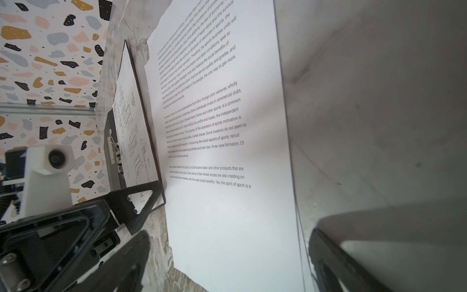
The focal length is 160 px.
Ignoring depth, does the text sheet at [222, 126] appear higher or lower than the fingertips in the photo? Higher.
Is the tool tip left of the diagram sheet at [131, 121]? No.
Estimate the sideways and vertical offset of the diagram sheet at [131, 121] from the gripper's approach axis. 20.0 cm to the left, 2.4 cm down.
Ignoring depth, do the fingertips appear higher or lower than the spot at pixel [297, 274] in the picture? Higher.
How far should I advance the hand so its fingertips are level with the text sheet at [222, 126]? 7.5 cm.
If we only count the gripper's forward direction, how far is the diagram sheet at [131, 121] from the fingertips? 26.0 cm.
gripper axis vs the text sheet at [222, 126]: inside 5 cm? Yes.
